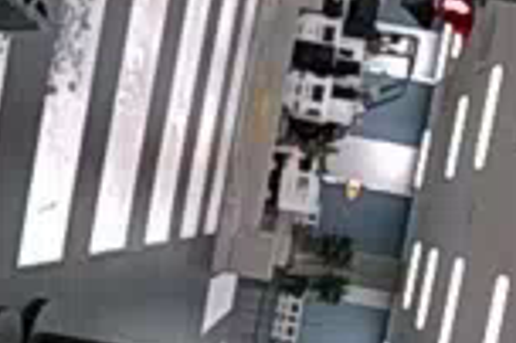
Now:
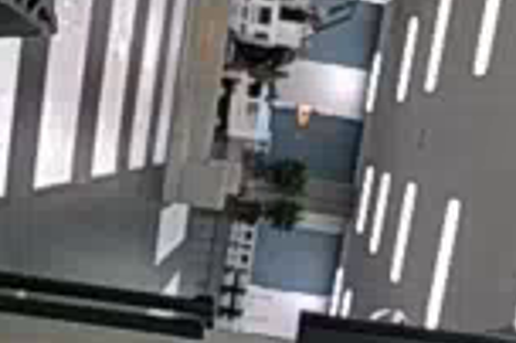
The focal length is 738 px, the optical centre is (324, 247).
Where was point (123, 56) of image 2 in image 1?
[181, 128]
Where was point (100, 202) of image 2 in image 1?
[152, 269]
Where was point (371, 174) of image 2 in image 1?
[419, 249]
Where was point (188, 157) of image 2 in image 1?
[238, 228]
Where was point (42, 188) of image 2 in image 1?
[97, 254]
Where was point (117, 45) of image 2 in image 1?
[175, 118]
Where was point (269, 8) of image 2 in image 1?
[322, 86]
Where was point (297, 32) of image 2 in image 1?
[348, 109]
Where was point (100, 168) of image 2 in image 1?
[153, 236]
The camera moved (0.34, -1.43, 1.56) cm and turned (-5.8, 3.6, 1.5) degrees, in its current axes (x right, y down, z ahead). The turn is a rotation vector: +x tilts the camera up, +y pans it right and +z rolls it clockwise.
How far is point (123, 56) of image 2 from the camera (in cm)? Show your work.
Same point in image 1: (181, 128)
Lens distortion: small
Without the rotation = (181, 128) rotated by (5.8, -3.6, -1.5) degrees = (124, 52)
Shift in y = 52 - 56 = -4 px, too small to triangulate
Depth by eye ≈ 424.0 cm
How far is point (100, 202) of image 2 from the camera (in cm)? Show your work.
Same point in image 1: (152, 269)
Lens distortion: small
Without the rotation = (152, 269) rotated by (5.8, -3.6, -1.5) degrees = (102, 199)
Shift in y = 199 - 202 = -3 px, too small to triangulate
Depth by eye ≈ 423.5 cm
